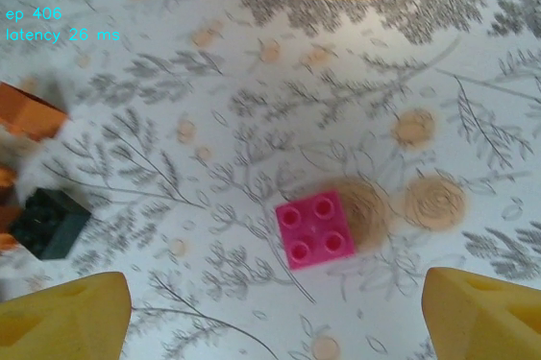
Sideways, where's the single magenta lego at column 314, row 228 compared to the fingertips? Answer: 19 mm to the right
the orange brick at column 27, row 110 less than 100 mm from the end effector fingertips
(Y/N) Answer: N
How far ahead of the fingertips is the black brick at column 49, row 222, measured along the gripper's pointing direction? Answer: 102 mm
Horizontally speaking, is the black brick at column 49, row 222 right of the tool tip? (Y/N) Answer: N
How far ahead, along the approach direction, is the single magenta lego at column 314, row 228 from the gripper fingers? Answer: 74 mm
